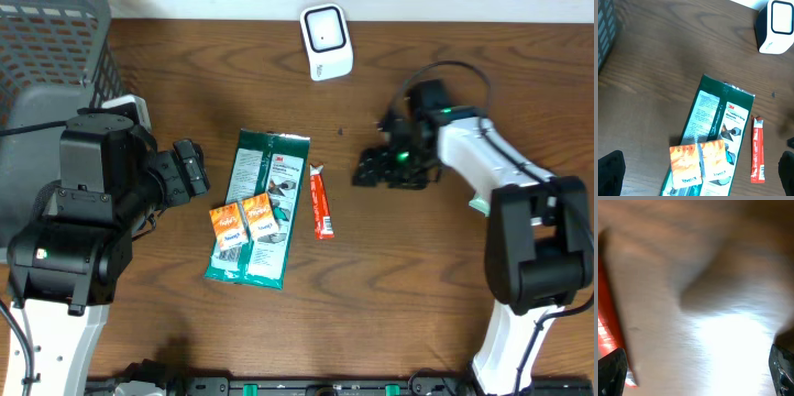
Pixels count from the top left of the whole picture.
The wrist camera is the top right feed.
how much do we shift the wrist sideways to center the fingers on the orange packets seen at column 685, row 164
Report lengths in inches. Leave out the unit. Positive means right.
-1.1
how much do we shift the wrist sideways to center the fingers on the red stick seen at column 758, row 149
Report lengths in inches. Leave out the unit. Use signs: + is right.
+5.2
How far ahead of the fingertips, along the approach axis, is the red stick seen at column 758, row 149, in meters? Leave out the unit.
0.240
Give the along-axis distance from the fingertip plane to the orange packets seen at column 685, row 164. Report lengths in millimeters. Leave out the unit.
173
